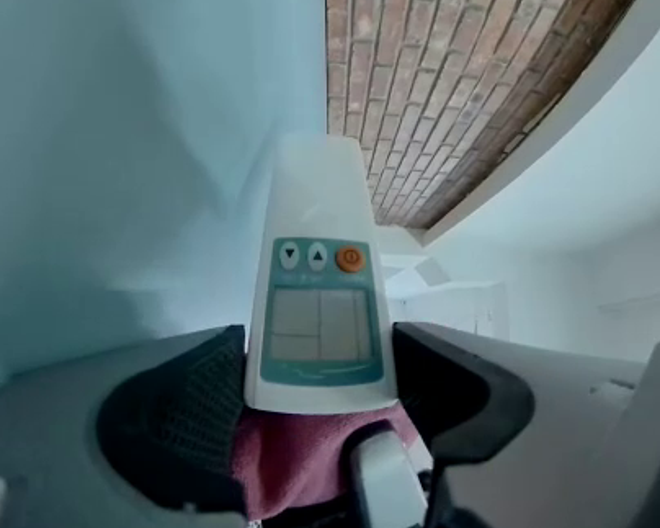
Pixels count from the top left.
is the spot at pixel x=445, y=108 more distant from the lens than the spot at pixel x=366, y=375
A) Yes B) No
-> A) Yes
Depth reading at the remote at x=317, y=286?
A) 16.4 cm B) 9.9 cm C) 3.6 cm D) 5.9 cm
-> B) 9.9 cm
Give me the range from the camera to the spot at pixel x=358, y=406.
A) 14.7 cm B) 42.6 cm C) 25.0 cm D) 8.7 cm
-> D) 8.7 cm
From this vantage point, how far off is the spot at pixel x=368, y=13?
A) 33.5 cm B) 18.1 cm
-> A) 33.5 cm
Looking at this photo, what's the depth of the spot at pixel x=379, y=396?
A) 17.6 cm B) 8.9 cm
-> B) 8.9 cm
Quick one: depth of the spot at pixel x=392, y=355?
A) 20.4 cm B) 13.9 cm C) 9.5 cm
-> C) 9.5 cm
